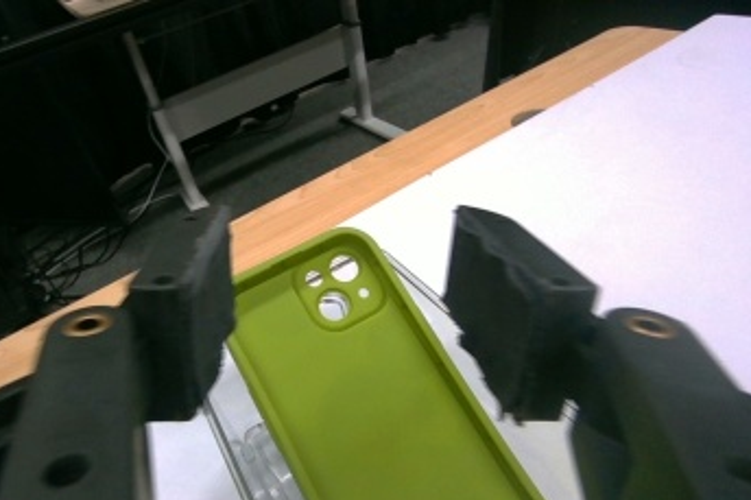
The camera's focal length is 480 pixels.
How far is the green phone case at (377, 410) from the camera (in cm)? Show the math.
True size ≈ 7.3 cm
Edges: (291, 467), (450, 364)
Apparent size = √((450 - 291)² + (467 - 364)²) = 189 px
Distance from the camera = focal length · true size / apparent size = 480 · 7.3 / 189 = 18.5 cm
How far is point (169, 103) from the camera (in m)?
1.541
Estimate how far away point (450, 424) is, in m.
0.184
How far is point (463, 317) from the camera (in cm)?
10.3
